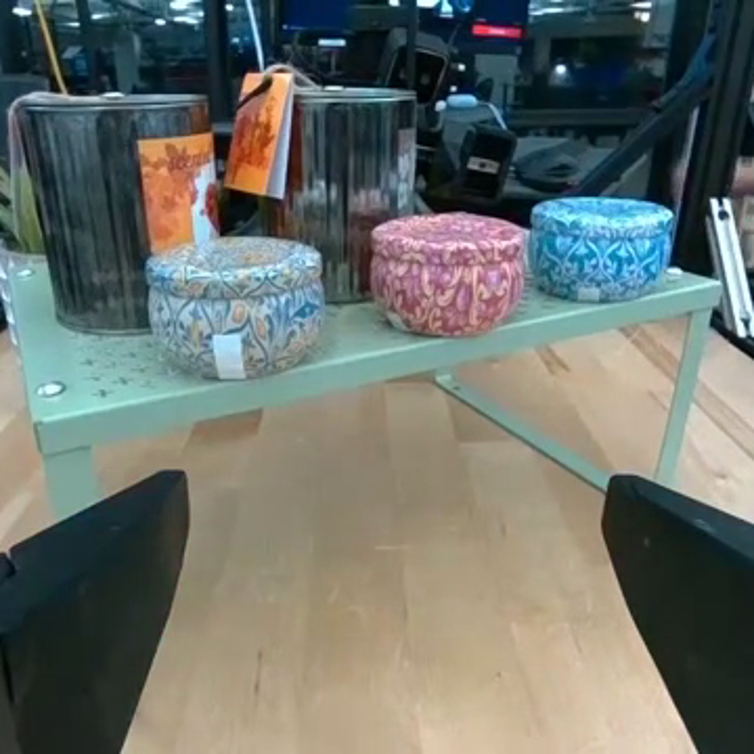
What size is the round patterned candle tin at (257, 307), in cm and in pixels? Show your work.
Actual size ≈ 5.8 cm
Edge pixels: (149, 307), (321, 307)
Size in the image = 321 - 149 = 172 px
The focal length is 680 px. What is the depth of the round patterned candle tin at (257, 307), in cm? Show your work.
Distance = focal length · actual size / size in the image = 680 · 5.8 / 172 = 22.9 cm
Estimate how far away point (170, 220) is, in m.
0.268
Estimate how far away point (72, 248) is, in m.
0.268
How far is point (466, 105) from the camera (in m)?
0.556
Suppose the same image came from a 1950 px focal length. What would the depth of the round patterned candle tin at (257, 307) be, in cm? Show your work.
Distance = focal length · actual size / size in the image = 1950 · 5.8 / 172 = 65.8 cm
